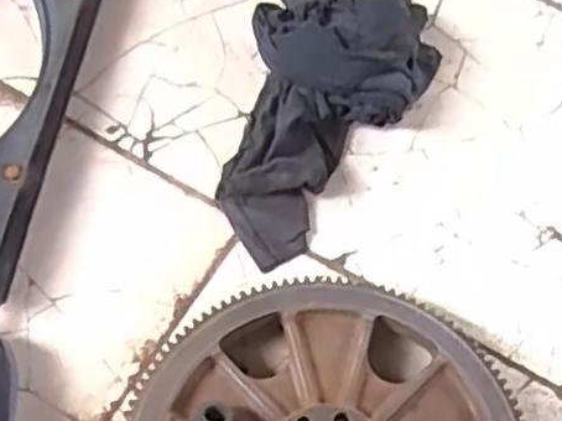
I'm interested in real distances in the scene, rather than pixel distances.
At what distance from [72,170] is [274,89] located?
20.8 cm

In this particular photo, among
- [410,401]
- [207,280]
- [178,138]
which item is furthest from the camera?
[178,138]

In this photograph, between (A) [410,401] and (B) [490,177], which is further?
(B) [490,177]

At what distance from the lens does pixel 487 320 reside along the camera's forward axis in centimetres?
74.9

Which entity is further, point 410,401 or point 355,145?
point 355,145

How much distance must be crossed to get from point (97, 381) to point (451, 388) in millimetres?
296

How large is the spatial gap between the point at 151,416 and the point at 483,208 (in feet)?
1.20

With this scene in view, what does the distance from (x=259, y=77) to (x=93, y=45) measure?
168 millimetres

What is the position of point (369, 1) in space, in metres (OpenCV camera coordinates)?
(0.089, -0.209, 0.859)

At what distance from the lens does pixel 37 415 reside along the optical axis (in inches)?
27.50

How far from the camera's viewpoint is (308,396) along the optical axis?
668 millimetres

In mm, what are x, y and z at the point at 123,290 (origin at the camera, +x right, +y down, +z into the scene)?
(-141, 72, 761)

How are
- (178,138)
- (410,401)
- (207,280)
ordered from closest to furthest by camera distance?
(410,401)
(207,280)
(178,138)

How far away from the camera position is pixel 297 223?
0.78m

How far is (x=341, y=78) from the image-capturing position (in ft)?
2.65

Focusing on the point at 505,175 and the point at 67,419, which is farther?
the point at 505,175

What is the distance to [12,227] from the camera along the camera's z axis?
2.434 feet

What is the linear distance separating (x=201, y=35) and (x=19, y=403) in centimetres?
41.6

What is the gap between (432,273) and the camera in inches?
30.22

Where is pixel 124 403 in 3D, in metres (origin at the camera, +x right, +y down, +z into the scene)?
(-0.129, 0.159, 0.695)

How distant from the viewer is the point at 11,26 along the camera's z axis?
35.48 inches

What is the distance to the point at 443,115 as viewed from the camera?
85.0 centimetres

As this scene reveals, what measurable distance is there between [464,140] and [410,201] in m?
0.09
